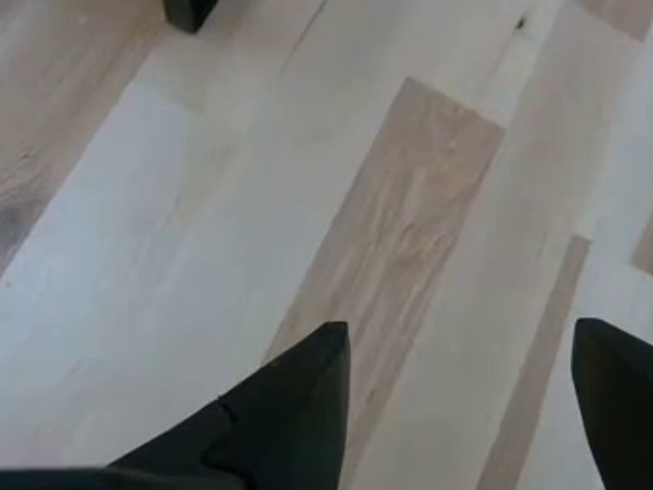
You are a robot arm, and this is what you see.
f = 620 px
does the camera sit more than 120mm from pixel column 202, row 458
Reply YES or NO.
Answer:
NO
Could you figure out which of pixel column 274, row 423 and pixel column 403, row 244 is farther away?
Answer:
Pixel column 403, row 244
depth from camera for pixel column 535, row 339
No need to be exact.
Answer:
Approximately 236mm
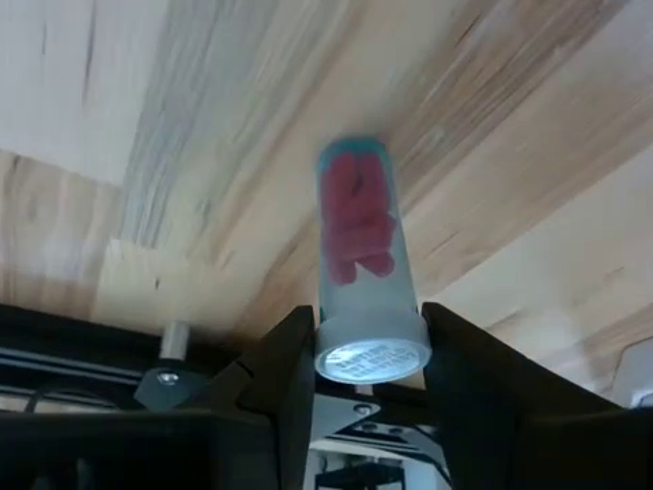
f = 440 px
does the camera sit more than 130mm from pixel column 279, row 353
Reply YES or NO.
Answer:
NO
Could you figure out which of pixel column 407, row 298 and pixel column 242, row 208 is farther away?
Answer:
Pixel column 242, row 208
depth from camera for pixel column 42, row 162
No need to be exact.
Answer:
Approximately 131mm
